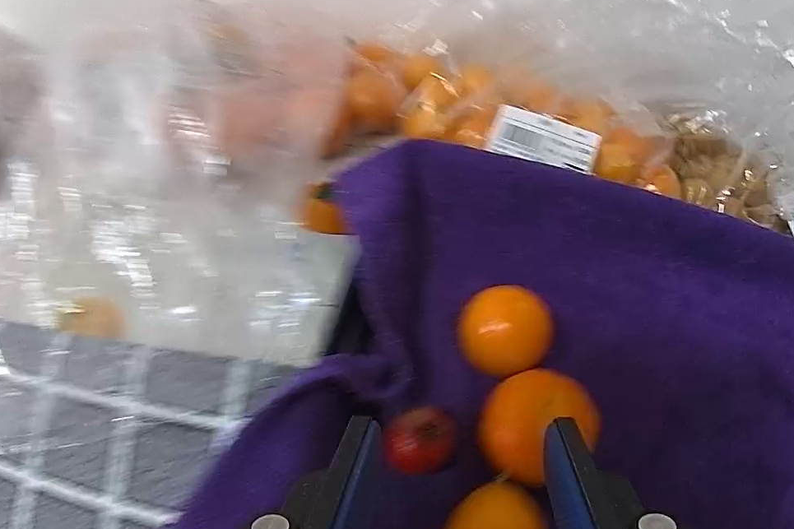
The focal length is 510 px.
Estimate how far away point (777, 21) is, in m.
0.261
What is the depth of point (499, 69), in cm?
26.7
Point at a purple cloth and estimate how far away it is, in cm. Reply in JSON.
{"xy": [702, 307], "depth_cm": 23.8}
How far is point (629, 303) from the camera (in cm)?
23.0
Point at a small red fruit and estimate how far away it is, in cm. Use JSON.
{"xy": [419, 438], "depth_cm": 15.8}
